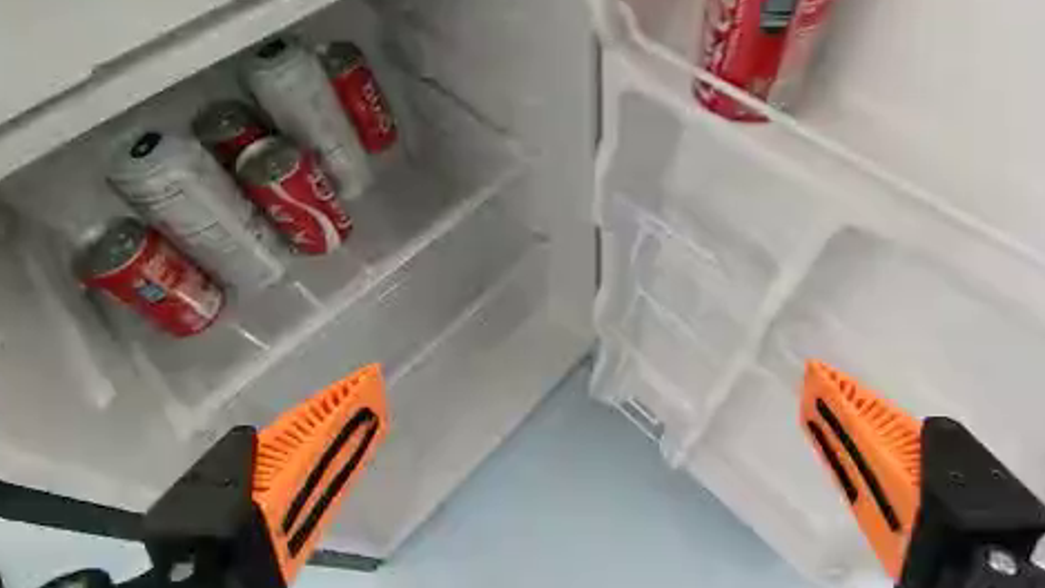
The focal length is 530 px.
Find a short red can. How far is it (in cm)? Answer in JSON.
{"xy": [130, 261], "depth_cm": 38.4}
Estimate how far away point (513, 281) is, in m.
0.74
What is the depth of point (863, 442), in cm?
13.9
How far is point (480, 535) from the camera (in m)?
0.70
